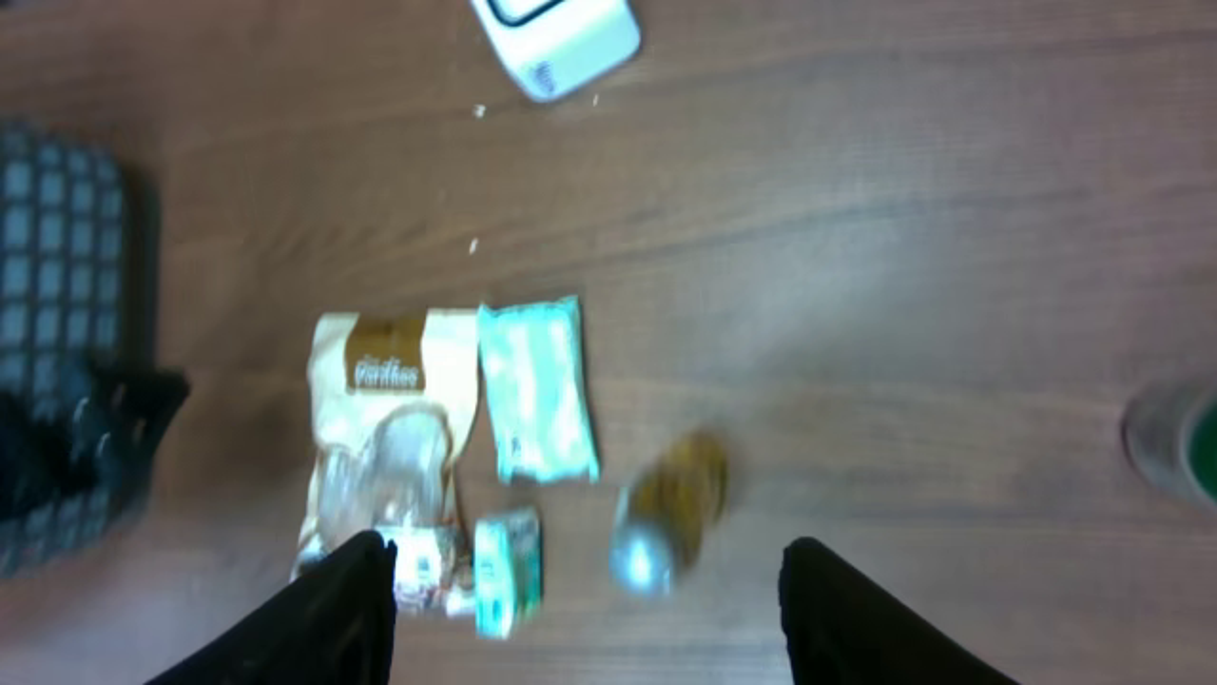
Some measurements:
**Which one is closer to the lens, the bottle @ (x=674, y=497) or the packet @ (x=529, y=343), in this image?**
The bottle

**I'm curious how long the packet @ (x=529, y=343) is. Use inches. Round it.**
Around 5 inches

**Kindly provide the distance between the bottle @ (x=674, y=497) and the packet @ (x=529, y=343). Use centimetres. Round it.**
Around 17 centimetres

